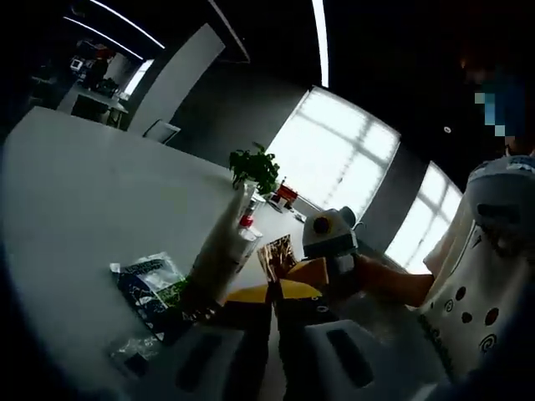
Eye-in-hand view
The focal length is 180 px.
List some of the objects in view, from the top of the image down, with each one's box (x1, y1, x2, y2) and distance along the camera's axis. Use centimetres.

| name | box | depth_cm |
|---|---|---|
| gray chair | [142, 119, 181, 145] | 104.4 |
| green potted plant | [229, 143, 279, 195] | 109.7 |
| clear plastic bottle | [190, 182, 262, 303] | 22.9 |
| dark snack bag | [110, 252, 219, 344] | 17.6 |

